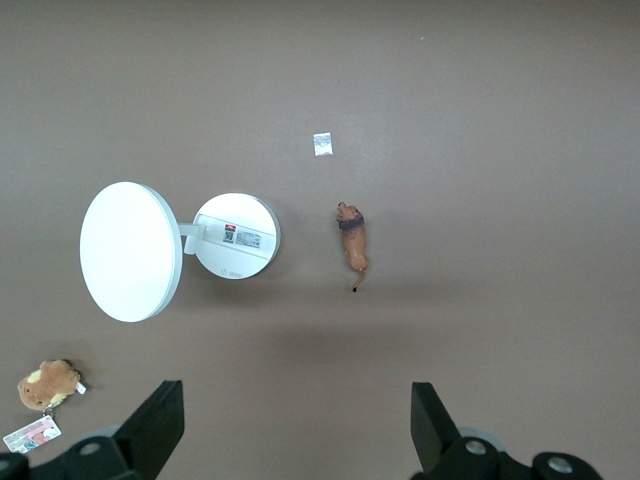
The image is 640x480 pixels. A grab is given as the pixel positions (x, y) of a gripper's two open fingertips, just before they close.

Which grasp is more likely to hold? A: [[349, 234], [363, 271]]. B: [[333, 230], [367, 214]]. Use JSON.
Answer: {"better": "B", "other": "finger_hits_object"}

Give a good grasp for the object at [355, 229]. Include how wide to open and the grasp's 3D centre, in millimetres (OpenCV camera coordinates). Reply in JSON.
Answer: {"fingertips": [[334, 241], [372, 231]], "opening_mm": 52, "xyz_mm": [40, -11, 514]}

